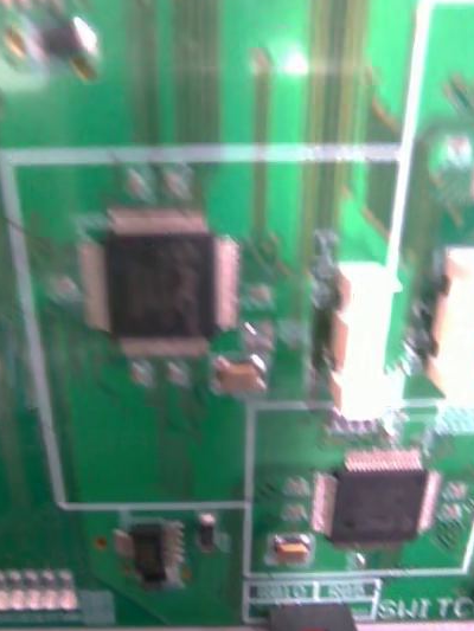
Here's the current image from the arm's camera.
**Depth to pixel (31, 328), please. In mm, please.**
About 42 mm from the camera.

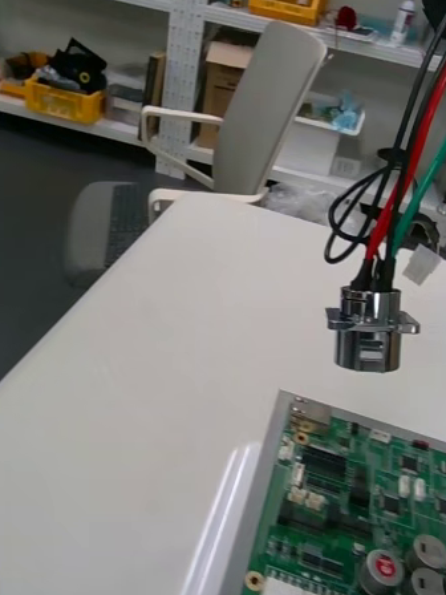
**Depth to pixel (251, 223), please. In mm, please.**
About 906 mm from the camera.

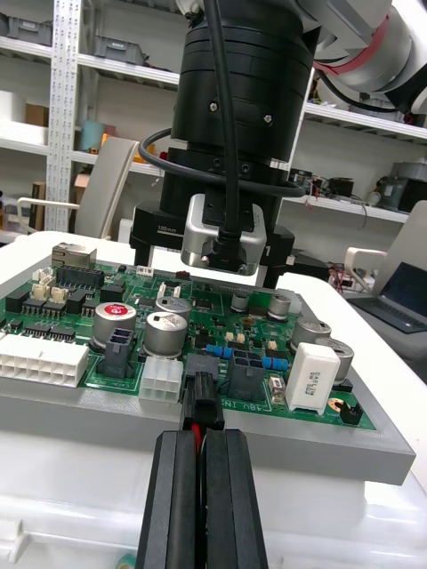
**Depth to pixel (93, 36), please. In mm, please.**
About 2366 mm from the camera.

